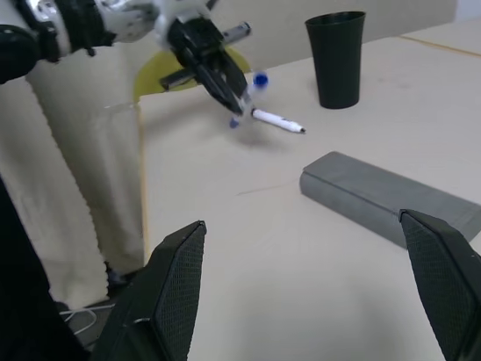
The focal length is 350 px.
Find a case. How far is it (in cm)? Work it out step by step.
Position in the image: (390, 198)
Endpoints: (379, 235), (401, 175)
Span in the image = √((401 - 379)² + (235 - 175)²) = 64 px
Physical span ≈ 5.7 cm
Distance from the camera = focal length × physical span / span in the image = 350 × 5.7 / 64 = 31.2 cm
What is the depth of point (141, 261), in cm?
132.1
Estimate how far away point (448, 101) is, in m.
0.479
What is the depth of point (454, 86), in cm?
51.4
